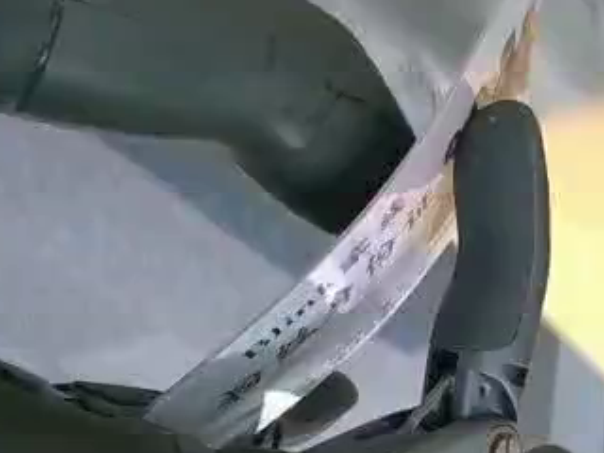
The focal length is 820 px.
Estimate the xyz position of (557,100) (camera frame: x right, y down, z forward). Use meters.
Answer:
(0.057, -0.028, 0.177)

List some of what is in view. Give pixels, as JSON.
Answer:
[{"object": "thin printed card", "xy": [369, 263]}]

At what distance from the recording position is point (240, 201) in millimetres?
1687

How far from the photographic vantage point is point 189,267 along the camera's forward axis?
195.5 centimetres

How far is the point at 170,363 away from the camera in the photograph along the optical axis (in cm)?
246.4

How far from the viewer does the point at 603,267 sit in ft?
0.905

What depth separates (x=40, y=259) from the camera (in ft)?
6.754

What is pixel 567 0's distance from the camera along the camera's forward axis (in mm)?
156

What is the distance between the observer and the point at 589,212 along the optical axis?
0.831ft

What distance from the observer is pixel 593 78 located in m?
0.170
